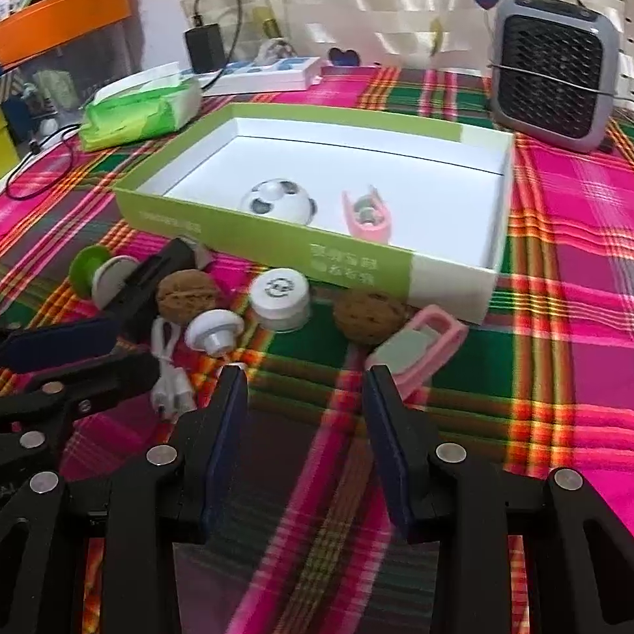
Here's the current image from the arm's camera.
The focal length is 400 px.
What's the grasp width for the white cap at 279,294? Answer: 3cm
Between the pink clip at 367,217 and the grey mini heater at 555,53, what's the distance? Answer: 23cm
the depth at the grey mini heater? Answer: 24cm
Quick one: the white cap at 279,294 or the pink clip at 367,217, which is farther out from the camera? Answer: The pink clip
